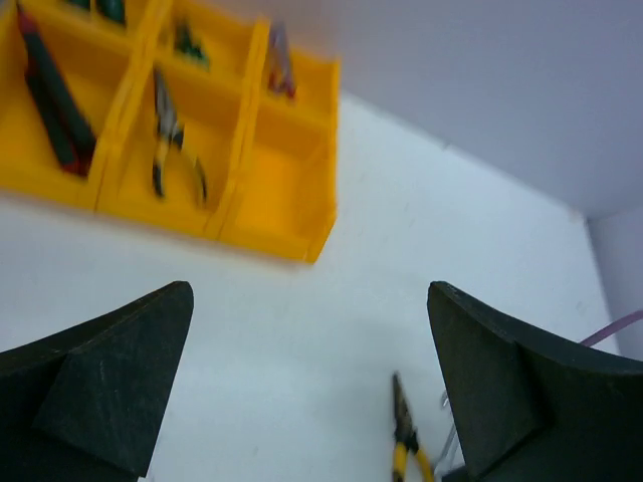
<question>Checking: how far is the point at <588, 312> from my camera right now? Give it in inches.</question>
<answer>about 30.4 inches</answer>
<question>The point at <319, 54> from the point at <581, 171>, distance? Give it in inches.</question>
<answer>about 23.1 inches</answer>
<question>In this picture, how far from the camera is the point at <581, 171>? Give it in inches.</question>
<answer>about 31.4 inches</answer>
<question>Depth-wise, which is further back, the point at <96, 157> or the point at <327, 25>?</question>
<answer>the point at <327, 25></answer>
